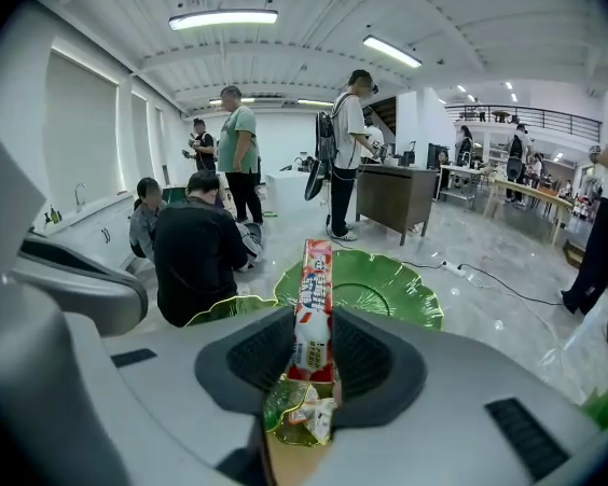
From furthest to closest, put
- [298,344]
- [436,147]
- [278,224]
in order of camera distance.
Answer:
[436,147], [278,224], [298,344]

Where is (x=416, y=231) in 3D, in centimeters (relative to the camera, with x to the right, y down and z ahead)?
(134.1, -12.2, 167.5)

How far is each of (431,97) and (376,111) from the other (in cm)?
193.1

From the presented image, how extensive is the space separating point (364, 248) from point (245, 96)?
4.730m

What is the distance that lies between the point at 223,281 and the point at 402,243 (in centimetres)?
157.0

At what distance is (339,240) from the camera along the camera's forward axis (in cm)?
169.3

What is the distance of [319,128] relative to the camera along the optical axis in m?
1.213

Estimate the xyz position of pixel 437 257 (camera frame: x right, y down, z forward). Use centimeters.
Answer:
(124.0, 15.5, 124.6)

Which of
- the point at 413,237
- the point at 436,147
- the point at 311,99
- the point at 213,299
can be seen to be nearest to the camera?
the point at 213,299

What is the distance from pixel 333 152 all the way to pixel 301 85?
359.4cm

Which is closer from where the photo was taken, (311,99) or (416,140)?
(416,140)

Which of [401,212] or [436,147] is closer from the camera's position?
[401,212]

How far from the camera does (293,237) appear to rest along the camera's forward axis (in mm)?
1828

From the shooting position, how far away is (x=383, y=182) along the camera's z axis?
1.477m

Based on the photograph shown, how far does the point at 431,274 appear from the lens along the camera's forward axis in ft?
3.552

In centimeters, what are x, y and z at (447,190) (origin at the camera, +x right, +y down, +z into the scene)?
(291.4, -102.5, 247.3)

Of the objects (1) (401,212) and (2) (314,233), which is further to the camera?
(2) (314,233)

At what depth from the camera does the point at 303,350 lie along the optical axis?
10.2 cm

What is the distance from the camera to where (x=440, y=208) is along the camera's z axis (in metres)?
2.321

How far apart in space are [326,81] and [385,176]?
3468 millimetres

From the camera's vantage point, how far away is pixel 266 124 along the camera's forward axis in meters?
3.910

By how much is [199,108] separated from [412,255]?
6.101 m

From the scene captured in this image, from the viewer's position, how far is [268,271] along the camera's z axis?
4.410 feet
